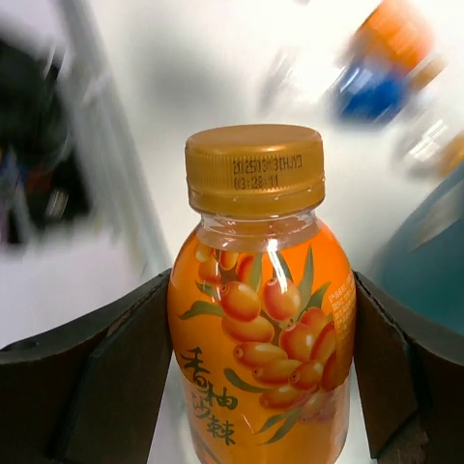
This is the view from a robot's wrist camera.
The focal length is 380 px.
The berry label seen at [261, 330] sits 5 centimetres from the gripper's fingertips.
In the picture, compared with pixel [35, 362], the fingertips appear higher.
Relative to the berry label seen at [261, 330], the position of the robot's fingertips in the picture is higher.
